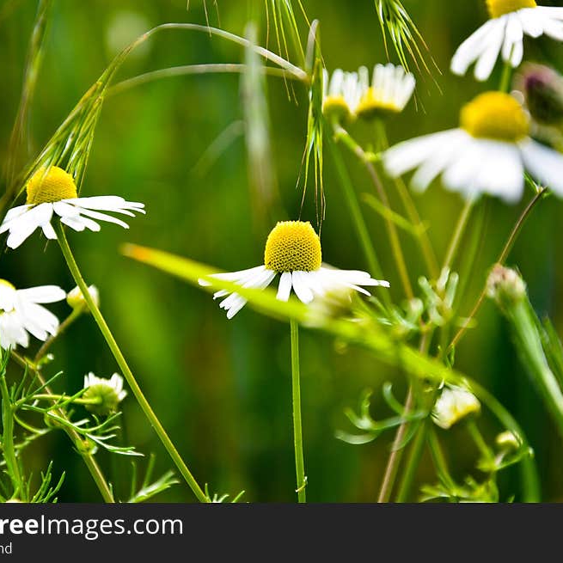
Between the drooping white petal seen at column 557, row 169 and the green stem seen at column 125, row 367, which is nearer the lens?
The drooping white petal.
